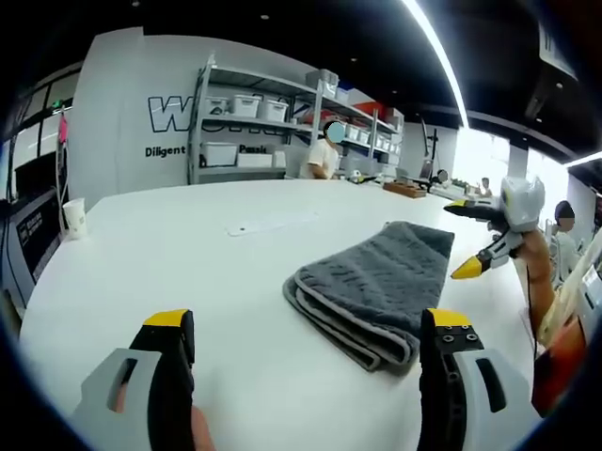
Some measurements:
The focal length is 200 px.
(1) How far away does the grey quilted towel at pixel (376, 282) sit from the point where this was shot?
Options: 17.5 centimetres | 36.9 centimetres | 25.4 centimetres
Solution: 25.4 centimetres
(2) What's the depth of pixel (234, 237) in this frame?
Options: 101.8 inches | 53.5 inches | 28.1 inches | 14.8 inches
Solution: 14.8 inches
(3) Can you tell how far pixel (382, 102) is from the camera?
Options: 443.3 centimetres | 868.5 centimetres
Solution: 443.3 centimetres
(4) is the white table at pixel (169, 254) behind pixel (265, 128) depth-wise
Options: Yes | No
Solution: No
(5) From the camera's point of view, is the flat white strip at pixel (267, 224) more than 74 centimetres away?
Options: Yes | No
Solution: No
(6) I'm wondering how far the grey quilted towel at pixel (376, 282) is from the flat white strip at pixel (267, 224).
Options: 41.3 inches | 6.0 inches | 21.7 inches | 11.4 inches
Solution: 11.4 inches
